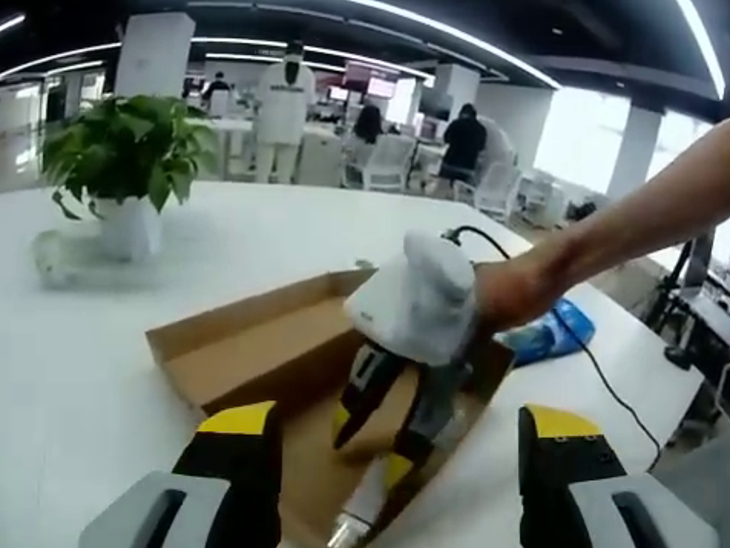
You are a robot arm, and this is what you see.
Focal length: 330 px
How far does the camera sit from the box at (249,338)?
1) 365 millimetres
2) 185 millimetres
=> 1
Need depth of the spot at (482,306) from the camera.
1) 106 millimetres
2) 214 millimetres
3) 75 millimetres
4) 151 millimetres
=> 2
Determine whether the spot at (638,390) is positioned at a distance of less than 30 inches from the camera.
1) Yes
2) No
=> 1
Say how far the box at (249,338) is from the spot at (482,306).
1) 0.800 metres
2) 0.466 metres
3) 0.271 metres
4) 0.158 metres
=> 3
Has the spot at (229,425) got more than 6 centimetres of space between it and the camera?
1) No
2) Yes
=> 2
